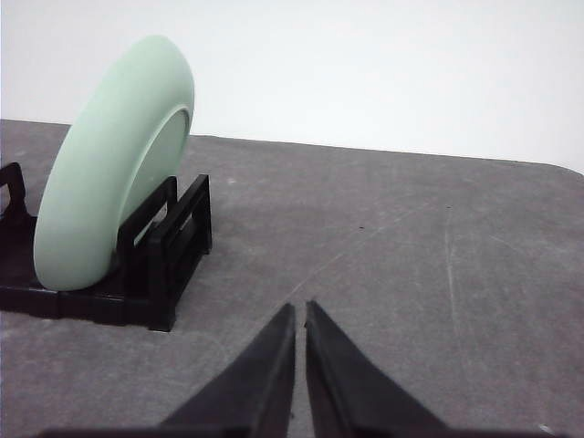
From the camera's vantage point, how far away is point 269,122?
694 millimetres

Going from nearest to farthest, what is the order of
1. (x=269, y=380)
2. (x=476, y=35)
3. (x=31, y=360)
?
1. (x=269, y=380)
2. (x=31, y=360)
3. (x=476, y=35)

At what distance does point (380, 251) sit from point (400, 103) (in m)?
0.34

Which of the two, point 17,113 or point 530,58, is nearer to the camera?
point 530,58

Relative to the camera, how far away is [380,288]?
1.193 feet

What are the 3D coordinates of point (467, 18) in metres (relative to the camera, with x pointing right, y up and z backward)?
(0.245, 0.291, -0.606)

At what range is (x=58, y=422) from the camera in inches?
9.20

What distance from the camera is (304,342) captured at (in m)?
0.30

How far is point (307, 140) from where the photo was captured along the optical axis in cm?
70.4

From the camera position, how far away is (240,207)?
0.48 m

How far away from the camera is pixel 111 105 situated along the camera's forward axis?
22.7 centimetres

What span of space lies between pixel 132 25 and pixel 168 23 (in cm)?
5.6

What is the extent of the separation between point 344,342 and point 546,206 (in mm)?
545

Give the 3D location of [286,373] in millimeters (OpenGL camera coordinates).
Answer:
(-3, -35, -94)

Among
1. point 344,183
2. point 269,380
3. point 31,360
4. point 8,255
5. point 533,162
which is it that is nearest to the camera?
point 269,380

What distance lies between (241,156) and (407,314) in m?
0.39

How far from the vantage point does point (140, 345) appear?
29.0cm

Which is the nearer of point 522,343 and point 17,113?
point 522,343

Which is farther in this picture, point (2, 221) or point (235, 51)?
point (235, 51)

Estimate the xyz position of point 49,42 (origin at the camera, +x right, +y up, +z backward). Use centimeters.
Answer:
(-39.5, 27.7, -65.2)

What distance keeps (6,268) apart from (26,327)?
0.08 meters

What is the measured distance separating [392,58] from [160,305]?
520 millimetres

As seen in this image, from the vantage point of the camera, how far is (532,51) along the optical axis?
2.033 ft
